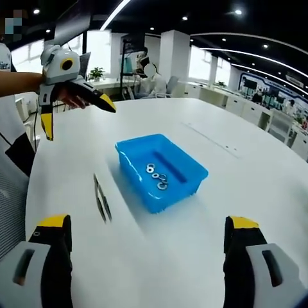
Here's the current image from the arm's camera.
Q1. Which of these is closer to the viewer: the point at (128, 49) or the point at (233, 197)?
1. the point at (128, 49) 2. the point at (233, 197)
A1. 2.

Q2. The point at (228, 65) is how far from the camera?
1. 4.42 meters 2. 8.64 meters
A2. 1.

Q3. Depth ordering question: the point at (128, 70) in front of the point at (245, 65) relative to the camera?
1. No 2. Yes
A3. 2.

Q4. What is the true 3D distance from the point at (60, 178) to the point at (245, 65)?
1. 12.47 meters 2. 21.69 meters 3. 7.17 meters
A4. 3.

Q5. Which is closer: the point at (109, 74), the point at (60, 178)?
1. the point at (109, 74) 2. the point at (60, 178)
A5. 2.

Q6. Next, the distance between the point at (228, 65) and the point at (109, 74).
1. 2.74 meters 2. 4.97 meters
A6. 2.

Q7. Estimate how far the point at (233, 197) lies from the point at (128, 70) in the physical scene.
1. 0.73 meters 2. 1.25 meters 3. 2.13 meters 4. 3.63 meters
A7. 3.

